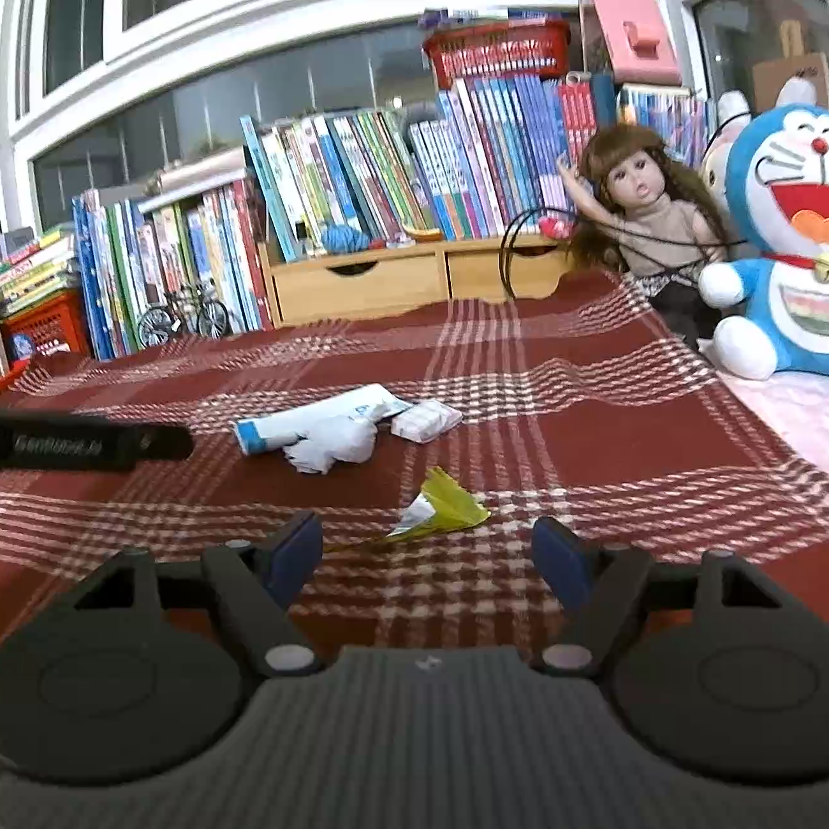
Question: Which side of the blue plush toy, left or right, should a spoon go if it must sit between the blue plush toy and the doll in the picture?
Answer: Left.

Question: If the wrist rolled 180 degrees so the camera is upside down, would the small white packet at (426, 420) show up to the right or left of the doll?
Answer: Right.

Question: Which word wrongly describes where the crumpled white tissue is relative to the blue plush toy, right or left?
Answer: Right.

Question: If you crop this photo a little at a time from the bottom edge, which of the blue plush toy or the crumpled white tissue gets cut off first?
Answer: The crumpled white tissue.

